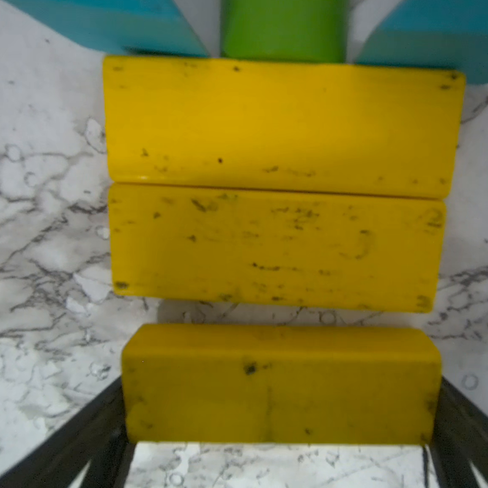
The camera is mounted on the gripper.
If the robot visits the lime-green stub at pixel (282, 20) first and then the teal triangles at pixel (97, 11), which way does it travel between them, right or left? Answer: left
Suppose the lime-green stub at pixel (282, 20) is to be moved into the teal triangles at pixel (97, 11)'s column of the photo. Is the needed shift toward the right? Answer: no
